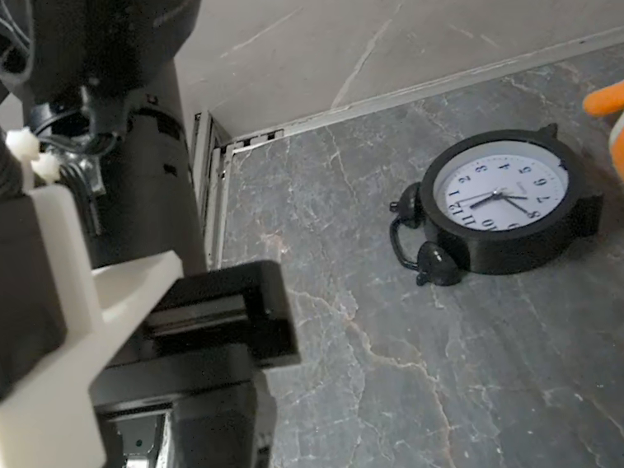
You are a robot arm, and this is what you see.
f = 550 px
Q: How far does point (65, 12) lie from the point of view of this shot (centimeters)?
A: 11.9 cm
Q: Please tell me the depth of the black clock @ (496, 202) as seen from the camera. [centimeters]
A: 48.9 cm
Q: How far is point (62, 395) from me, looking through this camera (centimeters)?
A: 7.7 cm
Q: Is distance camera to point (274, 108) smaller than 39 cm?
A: No
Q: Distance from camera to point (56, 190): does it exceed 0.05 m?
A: Yes
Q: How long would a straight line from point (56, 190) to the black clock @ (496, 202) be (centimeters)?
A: 43.5 cm
